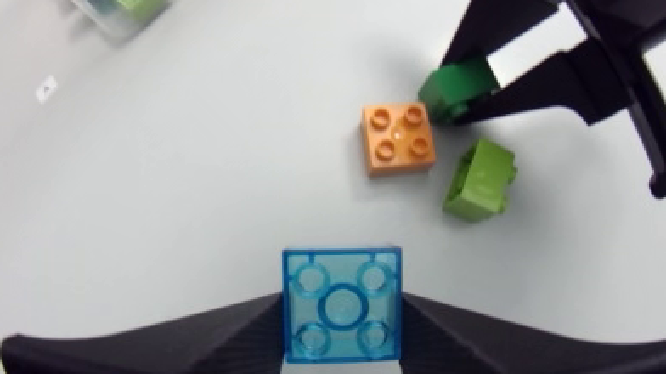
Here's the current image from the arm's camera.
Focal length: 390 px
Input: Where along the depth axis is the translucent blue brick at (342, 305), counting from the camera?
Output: 3.9 in
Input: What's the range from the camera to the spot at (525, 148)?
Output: 7.8 in
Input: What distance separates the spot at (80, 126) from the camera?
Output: 8.1 in
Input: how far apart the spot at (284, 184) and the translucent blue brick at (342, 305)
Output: 4.2 in
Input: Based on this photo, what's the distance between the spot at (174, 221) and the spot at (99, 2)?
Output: 5.7 in
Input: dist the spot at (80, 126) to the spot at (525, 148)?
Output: 10.6 in
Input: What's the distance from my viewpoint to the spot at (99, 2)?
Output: 7.3 in
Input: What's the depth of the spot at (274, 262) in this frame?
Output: 7.3 in
